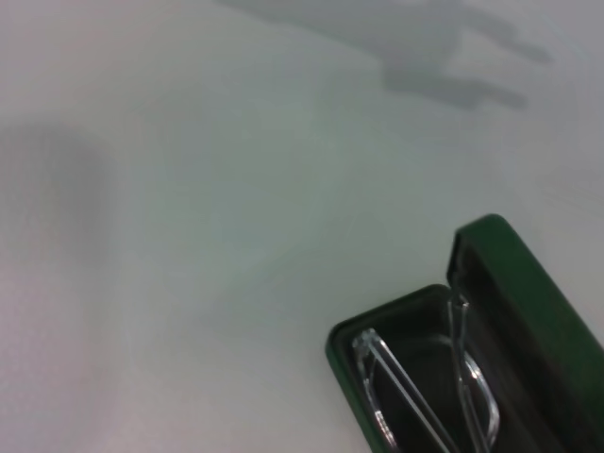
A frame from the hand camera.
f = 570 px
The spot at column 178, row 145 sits 12.1 in from the camera.
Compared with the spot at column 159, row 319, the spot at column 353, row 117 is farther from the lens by 2.8 in.
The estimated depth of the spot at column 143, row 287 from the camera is 10.4 in.
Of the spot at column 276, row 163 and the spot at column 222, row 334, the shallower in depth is the spot at column 222, row 334.
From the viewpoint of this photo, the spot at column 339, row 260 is 11.0 in away.
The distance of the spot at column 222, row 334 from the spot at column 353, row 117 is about 5.8 in.
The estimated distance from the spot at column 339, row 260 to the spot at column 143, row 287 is 3.7 in.
